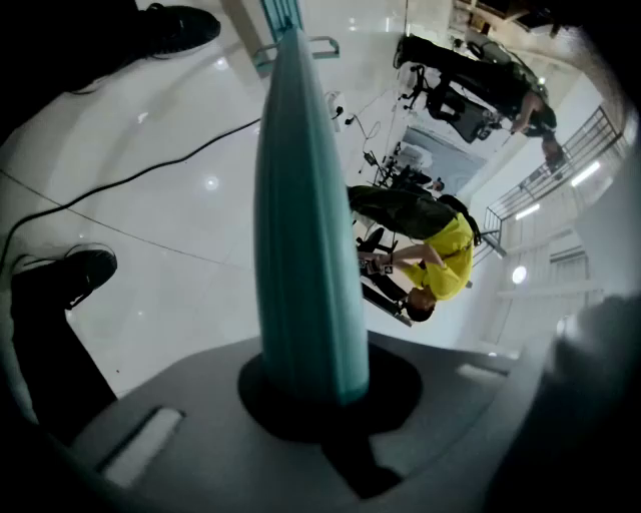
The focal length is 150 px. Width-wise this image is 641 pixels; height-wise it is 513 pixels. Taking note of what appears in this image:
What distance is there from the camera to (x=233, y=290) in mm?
705

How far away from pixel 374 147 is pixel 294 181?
1907 mm

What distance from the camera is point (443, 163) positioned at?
238.7cm

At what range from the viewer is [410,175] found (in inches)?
101.33

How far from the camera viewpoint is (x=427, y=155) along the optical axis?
2.402 metres

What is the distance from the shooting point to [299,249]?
5.8 cm

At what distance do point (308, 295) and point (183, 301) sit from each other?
684mm

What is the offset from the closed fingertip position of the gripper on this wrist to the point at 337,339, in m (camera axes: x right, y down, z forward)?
(-0.002, -0.021, -0.056)

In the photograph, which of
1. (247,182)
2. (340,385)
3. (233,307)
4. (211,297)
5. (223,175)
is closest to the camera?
(340,385)

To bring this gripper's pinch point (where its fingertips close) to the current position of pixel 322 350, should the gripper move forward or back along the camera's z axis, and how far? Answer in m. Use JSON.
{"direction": "back", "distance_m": 0.058}

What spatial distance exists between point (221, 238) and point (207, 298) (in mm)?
289

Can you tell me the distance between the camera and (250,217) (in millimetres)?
587

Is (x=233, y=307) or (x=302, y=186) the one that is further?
(x=233, y=307)

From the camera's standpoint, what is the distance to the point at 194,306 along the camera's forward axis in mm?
511

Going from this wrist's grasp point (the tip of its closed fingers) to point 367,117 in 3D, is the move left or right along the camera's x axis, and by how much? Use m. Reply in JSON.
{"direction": "right", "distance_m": 0.356}

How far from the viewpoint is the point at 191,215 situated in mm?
365

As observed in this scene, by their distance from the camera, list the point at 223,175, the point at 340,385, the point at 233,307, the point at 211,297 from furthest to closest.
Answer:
1. the point at 233,307
2. the point at 211,297
3. the point at 223,175
4. the point at 340,385

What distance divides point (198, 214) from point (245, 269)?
38.6cm

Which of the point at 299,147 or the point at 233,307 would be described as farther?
the point at 233,307

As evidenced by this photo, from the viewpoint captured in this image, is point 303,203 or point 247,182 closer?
point 303,203

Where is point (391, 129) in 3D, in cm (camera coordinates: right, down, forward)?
(92.2, -168.7, 157.3)

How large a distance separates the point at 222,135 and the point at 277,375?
53.1 cm

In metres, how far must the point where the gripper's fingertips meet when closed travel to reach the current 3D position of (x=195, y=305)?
0.696

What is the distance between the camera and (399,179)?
2613mm

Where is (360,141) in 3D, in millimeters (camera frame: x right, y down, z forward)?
(321, -969, 1088)

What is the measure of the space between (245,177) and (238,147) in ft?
0.357

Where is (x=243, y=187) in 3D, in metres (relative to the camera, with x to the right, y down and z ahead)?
(-0.282, -0.244, 0.482)
